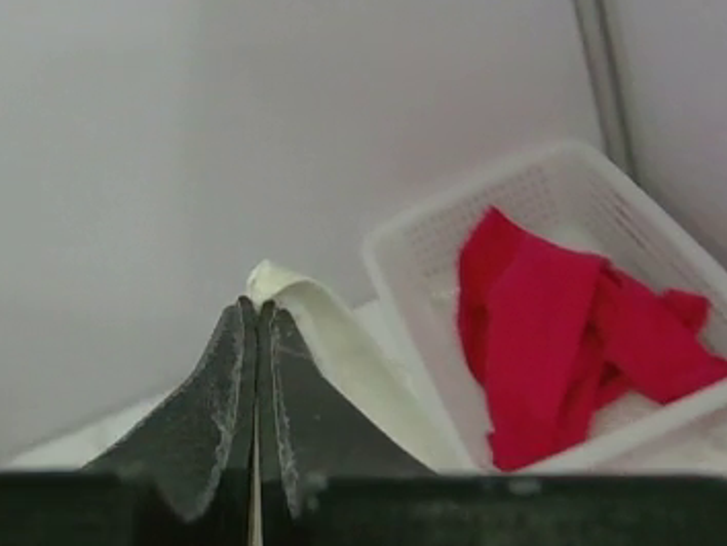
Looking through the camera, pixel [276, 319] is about 13.5 centimetres away.
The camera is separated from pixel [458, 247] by 92.5 centimetres.
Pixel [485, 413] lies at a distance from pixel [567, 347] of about 11.4 centimetres.
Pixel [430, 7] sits 74.0 centimetres from the camera.
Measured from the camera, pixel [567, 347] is 73.8 centimetres away.
